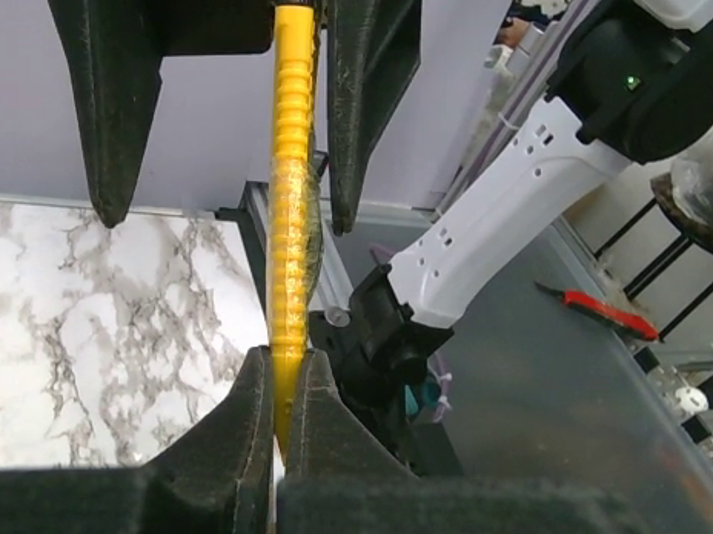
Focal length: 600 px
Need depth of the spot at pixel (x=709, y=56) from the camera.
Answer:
0.345 m
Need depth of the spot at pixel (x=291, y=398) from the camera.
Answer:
0.107 m
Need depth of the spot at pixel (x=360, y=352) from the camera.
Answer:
0.572 m
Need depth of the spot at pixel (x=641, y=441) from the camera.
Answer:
0.752 m
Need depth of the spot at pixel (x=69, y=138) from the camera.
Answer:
0.620 m
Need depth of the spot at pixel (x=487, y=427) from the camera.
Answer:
0.659 m
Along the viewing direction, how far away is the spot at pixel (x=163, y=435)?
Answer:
0.493 m
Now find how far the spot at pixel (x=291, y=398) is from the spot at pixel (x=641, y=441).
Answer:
0.764 m
